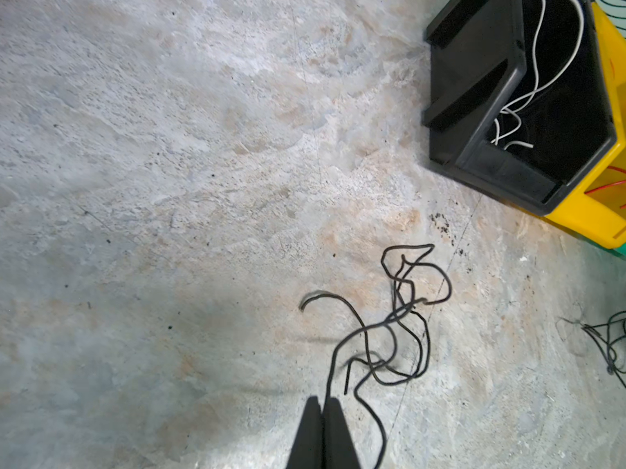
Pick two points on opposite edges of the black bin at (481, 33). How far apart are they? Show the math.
Physical span ≈ 13.4 cm
Opposite edges: (429, 107), (610, 107)
Apparent span = 610 − 429 = 181 px
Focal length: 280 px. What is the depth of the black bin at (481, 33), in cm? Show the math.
Distance from the camera = focal length × physical span ÷ apparent span = 280 × 13.4 ÷ 181 = 20.7 cm
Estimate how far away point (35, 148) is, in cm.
12.3
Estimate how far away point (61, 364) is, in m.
0.114
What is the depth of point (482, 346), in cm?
21.8
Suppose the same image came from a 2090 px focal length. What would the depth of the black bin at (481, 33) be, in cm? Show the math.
Distance from the camera = focal length × physical span ÷ apparent span = 2090 × 13.4 ÷ 181 = 154.7 cm
